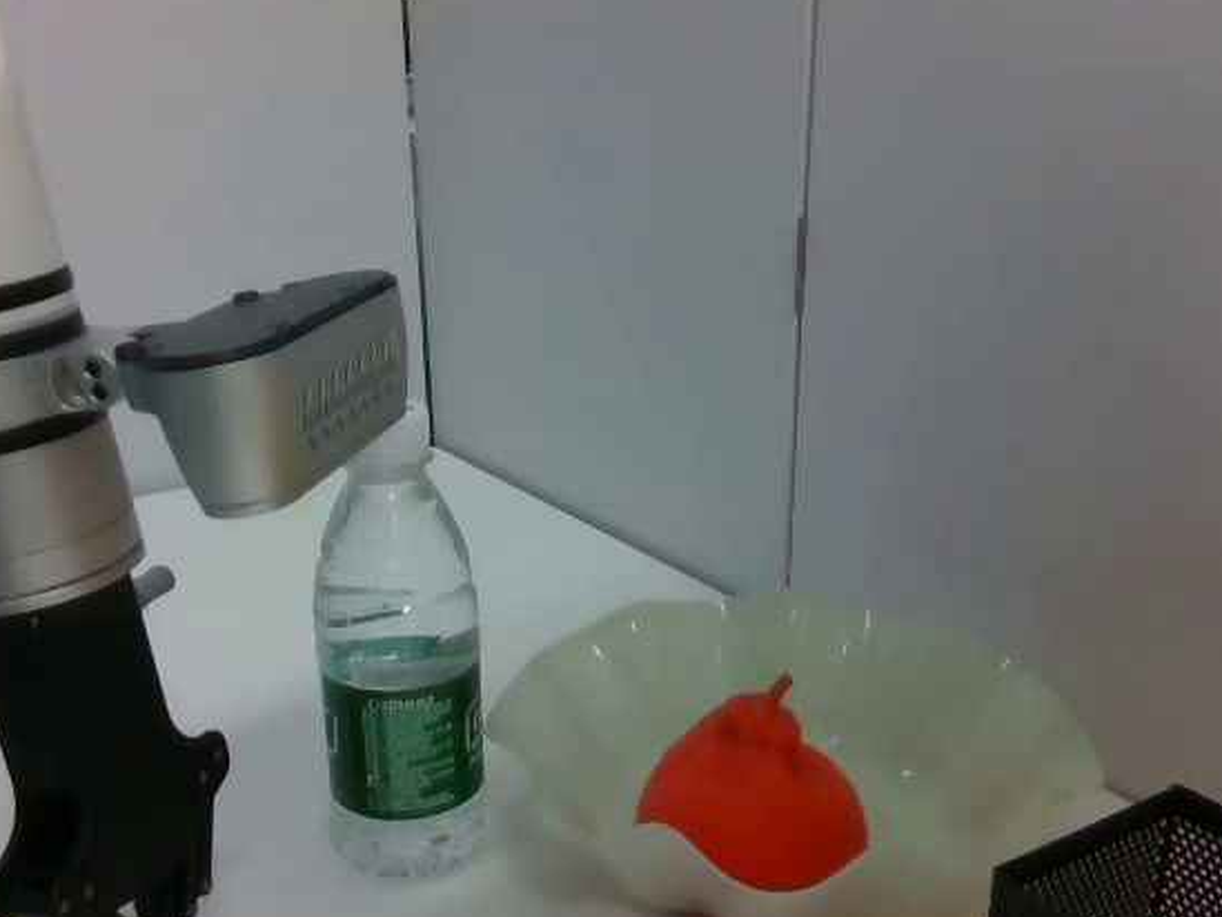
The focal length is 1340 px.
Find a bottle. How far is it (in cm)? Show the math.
Pixel: (397, 679)
Edge pixels: (317, 647), (479, 634)
Size in pixels = sqrt((479 - 317)**2 + (647 - 634)**2) = 163 px
Actual size ~ 5.9 cm
Depth = focal length * actual size / size in pixels = 1340 * 5.9 / 163 = 48.5 cm
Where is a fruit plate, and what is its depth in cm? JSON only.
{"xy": [989, 697], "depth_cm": 54.0}
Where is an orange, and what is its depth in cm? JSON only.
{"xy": [753, 797], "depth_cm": 46.2}
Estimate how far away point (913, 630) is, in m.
0.578
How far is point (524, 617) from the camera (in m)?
0.732
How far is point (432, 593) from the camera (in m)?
0.479
